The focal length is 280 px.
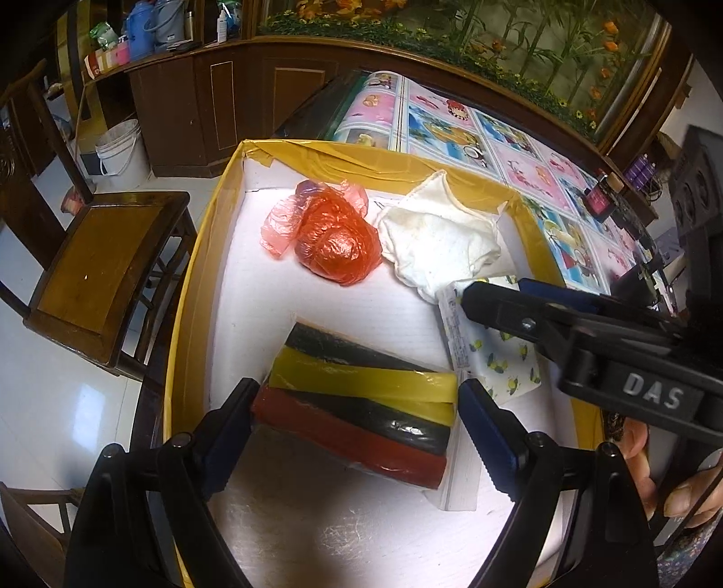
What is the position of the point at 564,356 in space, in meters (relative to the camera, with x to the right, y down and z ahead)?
(0.064, 0.016, 0.069)

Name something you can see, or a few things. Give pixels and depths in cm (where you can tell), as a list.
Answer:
- white cloth (439, 240): 16.8 cm
- yellow-rimmed box (194, 288): 10.7 cm
- orange plastic bag (334, 245): 14.6 cm
- wooden chair (104, 267)
- white bucket (119, 149)

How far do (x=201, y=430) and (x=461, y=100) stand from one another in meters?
0.66

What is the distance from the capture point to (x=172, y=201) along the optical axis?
0.52 metres

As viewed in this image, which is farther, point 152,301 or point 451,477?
point 152,301

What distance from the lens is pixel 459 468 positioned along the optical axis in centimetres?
13.0

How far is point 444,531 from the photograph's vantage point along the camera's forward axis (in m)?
0.11

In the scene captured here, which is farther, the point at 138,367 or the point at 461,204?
the point at 138,367

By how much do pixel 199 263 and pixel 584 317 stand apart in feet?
0.50

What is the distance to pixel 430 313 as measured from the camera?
17.2cm

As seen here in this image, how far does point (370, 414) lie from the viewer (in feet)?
0.34

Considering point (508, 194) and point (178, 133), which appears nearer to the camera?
point (508, 194)

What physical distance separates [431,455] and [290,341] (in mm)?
75

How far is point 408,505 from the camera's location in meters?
0.12

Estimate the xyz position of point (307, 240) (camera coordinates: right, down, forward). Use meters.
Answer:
(-0.029, -0.034, 0.146)

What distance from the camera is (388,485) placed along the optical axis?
0.389 feet

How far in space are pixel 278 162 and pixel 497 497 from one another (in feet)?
0.86

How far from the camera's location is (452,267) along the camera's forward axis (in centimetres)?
15.7
